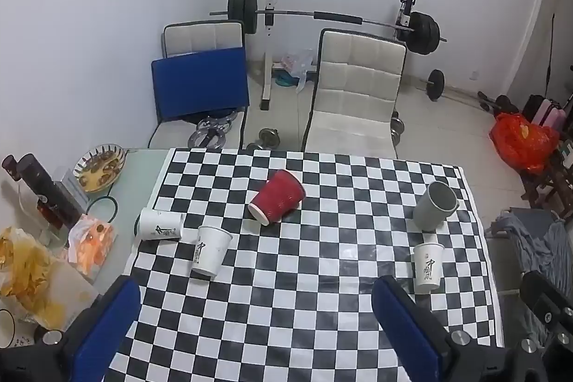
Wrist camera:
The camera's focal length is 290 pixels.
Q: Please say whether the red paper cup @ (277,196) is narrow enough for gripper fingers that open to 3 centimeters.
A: no
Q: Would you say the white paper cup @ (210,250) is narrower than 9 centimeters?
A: yes
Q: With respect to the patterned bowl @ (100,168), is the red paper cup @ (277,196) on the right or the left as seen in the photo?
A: right
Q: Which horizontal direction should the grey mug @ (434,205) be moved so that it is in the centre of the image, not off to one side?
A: left
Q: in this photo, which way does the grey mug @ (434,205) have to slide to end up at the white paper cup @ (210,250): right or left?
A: left
